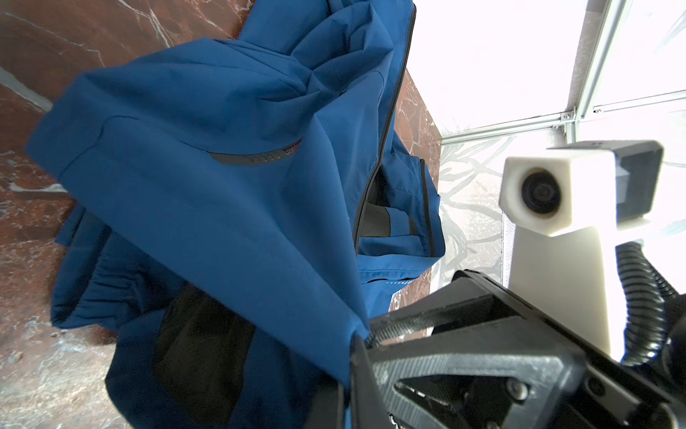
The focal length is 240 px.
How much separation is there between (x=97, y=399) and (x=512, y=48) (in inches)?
34.07

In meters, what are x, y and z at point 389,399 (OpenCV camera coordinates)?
(0.019, 0.070, 0.097)

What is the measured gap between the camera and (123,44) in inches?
7.22

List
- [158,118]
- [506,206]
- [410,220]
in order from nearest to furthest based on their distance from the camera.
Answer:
[506,206] → [158,118] → [410,220]

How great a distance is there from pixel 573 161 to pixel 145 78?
0.754 ft

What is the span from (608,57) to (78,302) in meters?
0.916

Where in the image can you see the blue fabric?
(222, 204)

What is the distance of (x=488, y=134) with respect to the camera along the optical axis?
2.790 ft

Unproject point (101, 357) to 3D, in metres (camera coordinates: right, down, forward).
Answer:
(-0.175, 0.097, 0.175)

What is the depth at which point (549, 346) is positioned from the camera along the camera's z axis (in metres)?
0.095

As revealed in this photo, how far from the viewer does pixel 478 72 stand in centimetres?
64.9

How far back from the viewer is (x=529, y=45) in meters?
0.563

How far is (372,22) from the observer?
0.268 m

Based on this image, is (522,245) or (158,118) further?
(158,118)

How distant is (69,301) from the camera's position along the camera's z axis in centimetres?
15.4

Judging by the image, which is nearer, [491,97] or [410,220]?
[410,220]

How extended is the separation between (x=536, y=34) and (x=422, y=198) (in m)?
0.463

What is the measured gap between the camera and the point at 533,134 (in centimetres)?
78.3
